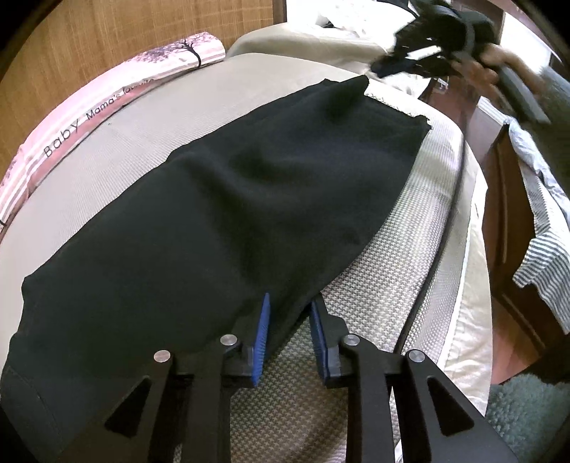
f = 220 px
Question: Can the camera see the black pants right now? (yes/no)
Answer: yes

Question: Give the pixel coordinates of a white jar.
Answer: not in the image

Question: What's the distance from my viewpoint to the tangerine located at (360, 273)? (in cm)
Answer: no tangerine in this image

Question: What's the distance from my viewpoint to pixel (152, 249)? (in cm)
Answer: 13.8 centimetres

